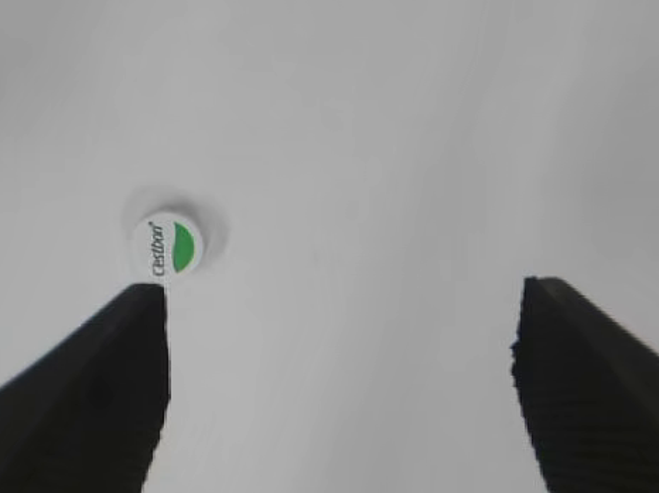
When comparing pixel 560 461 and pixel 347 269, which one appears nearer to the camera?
pixel 560 461

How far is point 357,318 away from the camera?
314 millimetres

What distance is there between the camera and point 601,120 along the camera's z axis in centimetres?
31.0

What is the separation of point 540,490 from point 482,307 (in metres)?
0.094

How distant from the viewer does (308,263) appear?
30.7cm

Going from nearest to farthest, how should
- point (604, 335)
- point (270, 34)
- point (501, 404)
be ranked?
1. point (604, 335)
2. point (270, 34)
3. point (501, 404)

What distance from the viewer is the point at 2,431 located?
0.079 meters

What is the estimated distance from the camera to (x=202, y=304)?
305mm

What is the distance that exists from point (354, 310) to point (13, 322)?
0.142m

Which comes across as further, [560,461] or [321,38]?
[321,38]

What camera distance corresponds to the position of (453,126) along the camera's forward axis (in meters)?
0.303

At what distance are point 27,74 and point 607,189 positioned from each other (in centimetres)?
25.6

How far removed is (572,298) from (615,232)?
23.4 cm

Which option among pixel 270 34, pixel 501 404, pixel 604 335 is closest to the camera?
pixel 604 335

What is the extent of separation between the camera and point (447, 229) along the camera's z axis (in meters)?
0.311

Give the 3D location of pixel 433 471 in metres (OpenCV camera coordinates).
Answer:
(0.048, 0.103, 0.331)

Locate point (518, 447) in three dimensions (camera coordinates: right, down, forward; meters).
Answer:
(0.089, 0.094, 0.333)

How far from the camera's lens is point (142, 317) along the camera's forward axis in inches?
4.17

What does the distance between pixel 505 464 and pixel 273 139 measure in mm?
186

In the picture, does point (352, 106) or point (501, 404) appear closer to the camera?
point (352, 106)

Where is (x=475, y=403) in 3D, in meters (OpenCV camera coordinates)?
(0.068, 0.072, 0.327)

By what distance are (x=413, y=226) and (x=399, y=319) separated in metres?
0.043

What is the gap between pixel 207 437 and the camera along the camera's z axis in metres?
0.316
